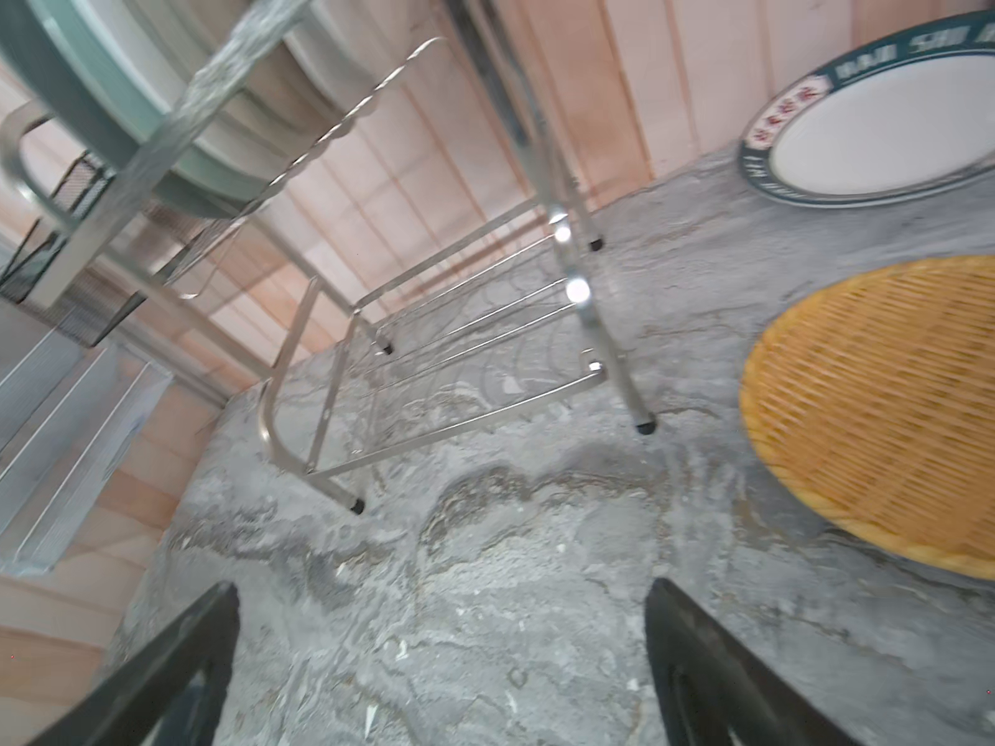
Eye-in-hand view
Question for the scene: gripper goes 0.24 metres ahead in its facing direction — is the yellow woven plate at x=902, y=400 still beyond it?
no
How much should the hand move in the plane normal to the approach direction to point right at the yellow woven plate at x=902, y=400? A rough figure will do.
right by 0.27 metres / down by 0.04 metres
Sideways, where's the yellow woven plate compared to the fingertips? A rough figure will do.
right by 0.27 metres
